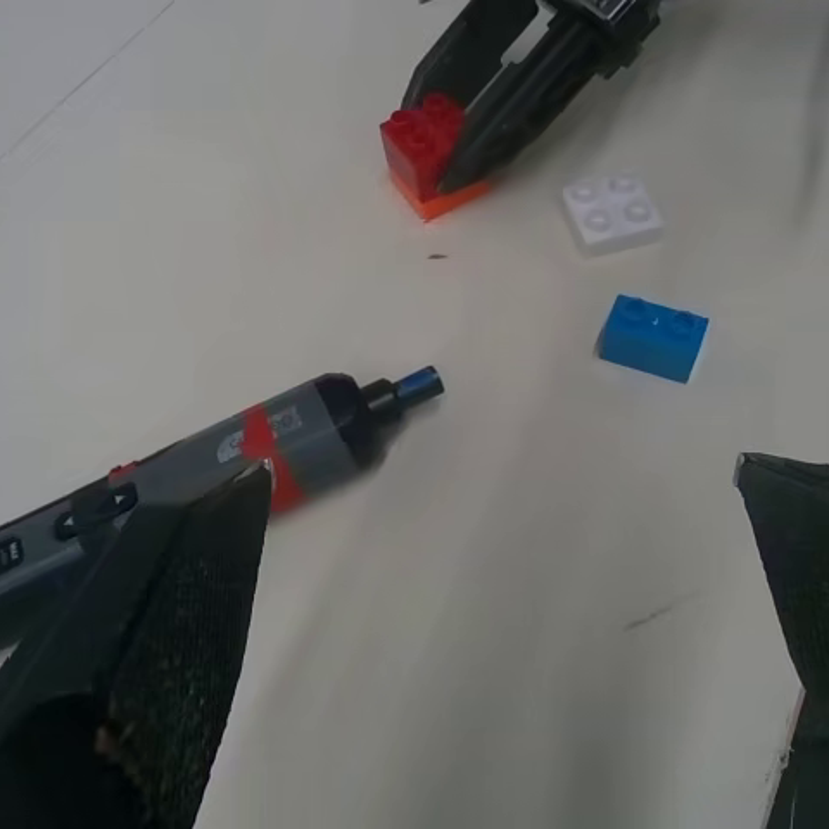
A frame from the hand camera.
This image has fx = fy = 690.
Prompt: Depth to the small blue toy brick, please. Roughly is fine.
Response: 0.23 meters.

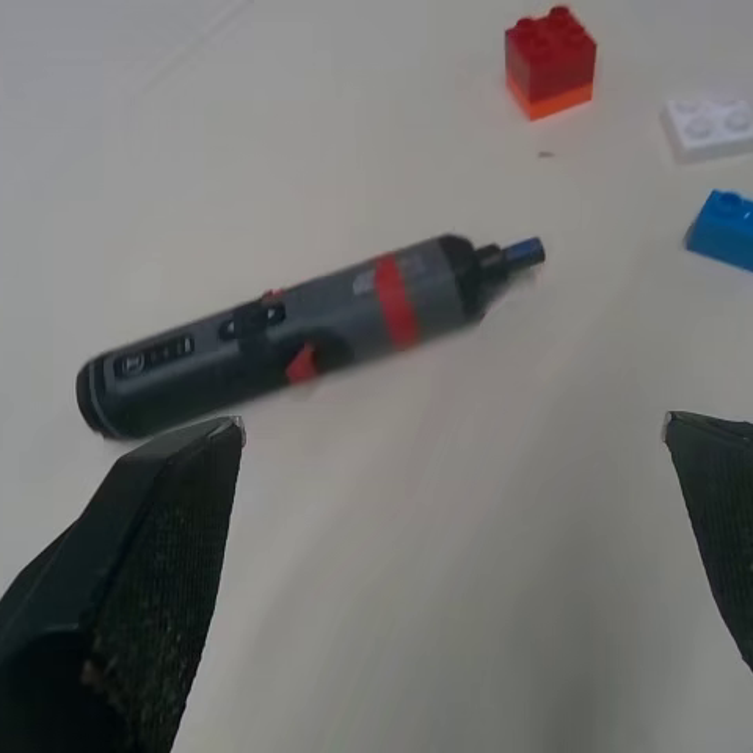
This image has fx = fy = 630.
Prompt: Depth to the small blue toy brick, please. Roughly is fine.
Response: 0.23 meters.

